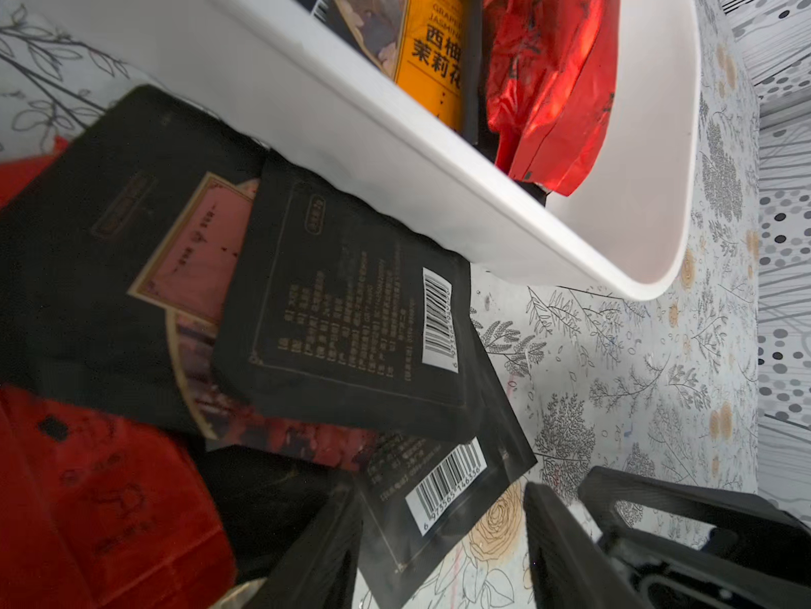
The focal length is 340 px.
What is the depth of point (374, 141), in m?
0.076
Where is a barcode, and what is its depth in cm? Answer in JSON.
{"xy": [459, 468], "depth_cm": 13.1}
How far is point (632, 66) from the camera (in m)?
0.180
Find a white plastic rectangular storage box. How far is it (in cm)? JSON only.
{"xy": [250, 58], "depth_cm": 6.2}
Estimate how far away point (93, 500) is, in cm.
6.1
